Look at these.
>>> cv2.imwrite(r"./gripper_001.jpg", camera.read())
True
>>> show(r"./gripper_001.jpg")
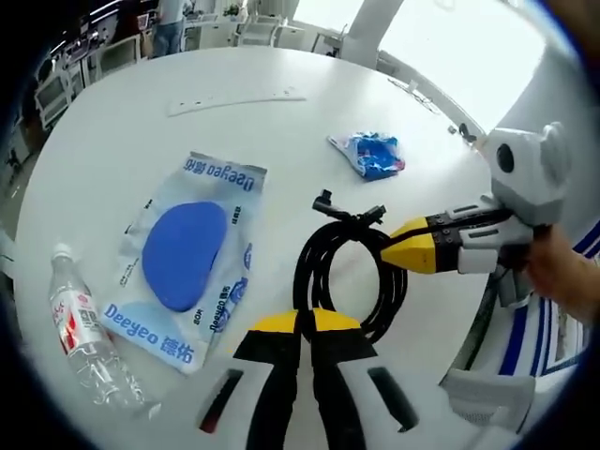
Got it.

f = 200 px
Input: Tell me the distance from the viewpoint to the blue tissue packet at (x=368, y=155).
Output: ~12.4 inches
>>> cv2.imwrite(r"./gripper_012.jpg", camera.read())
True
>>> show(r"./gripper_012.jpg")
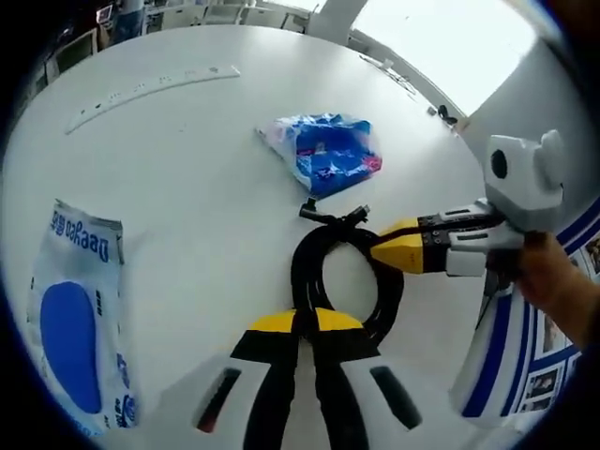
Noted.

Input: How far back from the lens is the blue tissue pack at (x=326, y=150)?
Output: ~8.0 inches
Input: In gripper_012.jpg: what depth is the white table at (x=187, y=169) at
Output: ~5.6 inches
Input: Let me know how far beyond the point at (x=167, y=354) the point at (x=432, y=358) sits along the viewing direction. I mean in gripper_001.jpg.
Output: ~3.0 inches
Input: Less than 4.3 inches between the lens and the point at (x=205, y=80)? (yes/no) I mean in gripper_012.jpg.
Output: no
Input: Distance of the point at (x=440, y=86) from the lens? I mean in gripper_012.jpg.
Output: ~51.0 inches
